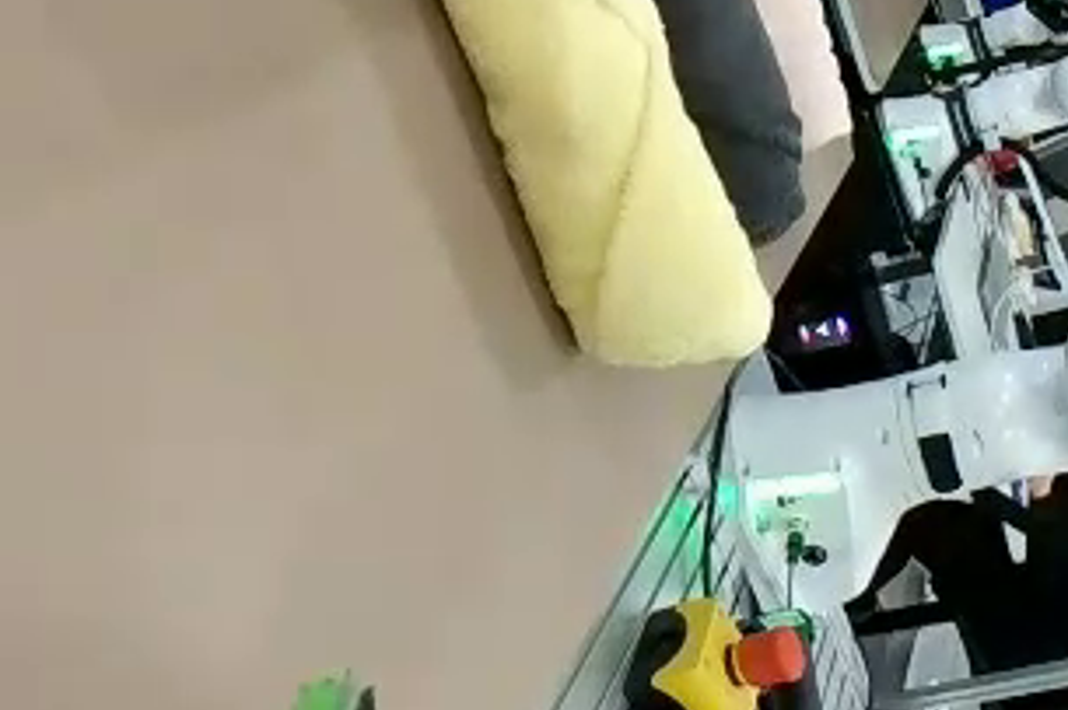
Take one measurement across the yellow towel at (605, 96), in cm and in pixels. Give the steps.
True span ≈ 7.4 cm
Edge pixels: (494, 140), (674, 70)
Span in pixels = √((674 - 494)² + (140 - 70)²) = 193 px
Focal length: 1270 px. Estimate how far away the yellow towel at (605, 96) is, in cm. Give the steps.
Distance from the camera = focal length × true span / span in pixels = 1270 × 7.4 / 193 = 48.7 cm
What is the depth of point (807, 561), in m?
1.061
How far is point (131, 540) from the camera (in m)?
0.274
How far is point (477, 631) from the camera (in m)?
0.402
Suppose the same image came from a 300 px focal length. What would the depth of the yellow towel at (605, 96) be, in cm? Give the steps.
Distance from the camera = focal length × true span / span in pixels = 300 × 7.4 / 193 = 11.5 cm
